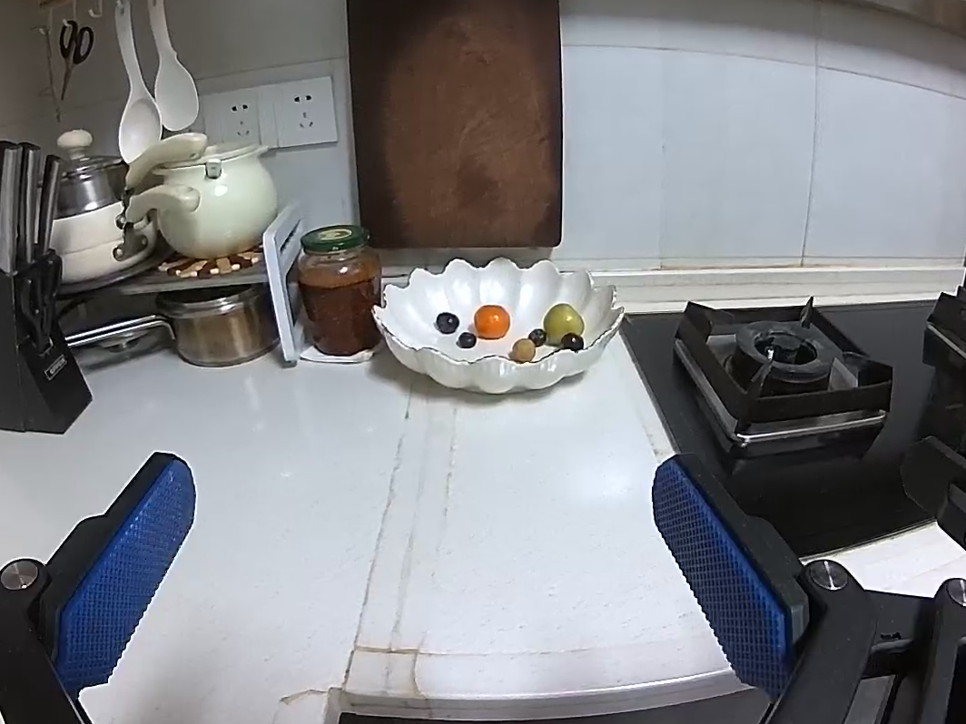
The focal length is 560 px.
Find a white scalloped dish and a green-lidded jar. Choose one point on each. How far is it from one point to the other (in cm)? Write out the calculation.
White scalloped dish: pixel (527, 293), depth: about 73.8 cm
Green-lidded jar: pixel (340, 273), depth: about 63.6 cm
Difference in the image plane: about 23.6 cm
Depth difference = 73.8 - 63.6 = 10.2 cm
Distance = sqrt(difference in the image plane^2 + depth difference^2) = sqrt(23.6^2 + 10.2^2) = 25.7 cm
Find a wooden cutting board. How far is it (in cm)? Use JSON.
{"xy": [452, 60], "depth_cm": 64.7}
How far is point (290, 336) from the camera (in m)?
0.633
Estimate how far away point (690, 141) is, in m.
0.677
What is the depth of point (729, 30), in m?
0.608
